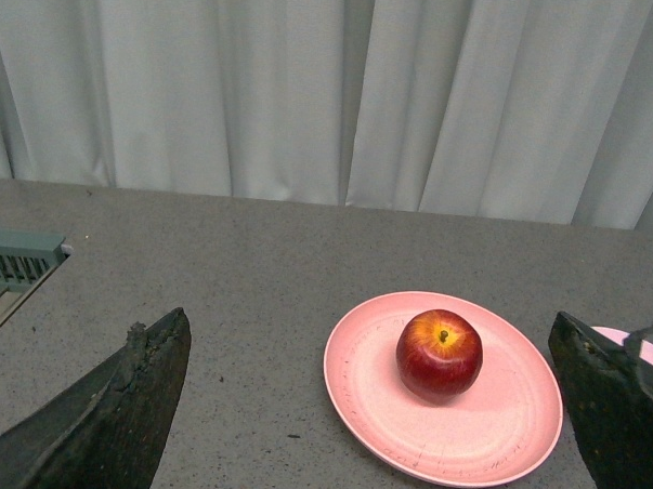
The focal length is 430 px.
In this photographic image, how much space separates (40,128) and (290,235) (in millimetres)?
459

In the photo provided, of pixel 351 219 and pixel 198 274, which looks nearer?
pixel 198 274

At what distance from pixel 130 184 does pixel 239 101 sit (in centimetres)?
25.9

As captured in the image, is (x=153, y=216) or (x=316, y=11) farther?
(x=153, y=216)

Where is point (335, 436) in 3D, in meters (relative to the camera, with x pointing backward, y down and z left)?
(-0.384, 0.172, -0.008)

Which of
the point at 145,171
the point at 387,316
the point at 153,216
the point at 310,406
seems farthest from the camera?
the point at 145,171

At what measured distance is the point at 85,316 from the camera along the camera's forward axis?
1.633ft

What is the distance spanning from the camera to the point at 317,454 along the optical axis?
0.369m

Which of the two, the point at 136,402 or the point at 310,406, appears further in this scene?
the point at 310,406

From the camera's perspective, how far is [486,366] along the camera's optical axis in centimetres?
45.1

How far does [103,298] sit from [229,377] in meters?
0.208

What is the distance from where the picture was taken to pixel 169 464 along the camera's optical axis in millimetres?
355

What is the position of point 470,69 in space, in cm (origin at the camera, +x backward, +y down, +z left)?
(-60.1, -24.4, -20.1)

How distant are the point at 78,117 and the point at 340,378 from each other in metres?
0.613

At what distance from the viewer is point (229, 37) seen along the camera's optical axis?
630 millimetres

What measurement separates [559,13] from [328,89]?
32.5cm

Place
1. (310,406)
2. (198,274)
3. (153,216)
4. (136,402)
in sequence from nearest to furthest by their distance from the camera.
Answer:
1. (136,402)
2. (310,406)
3. (198,274)
4. (153,216)

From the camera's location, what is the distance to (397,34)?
1.919 feet

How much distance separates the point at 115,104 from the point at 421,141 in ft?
1.612

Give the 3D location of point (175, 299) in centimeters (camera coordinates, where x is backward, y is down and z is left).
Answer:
(-53.0, 6.7, 18.5)

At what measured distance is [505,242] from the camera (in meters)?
0.689

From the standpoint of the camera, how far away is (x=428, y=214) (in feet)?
2.457

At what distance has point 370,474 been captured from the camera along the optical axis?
0.357 meters
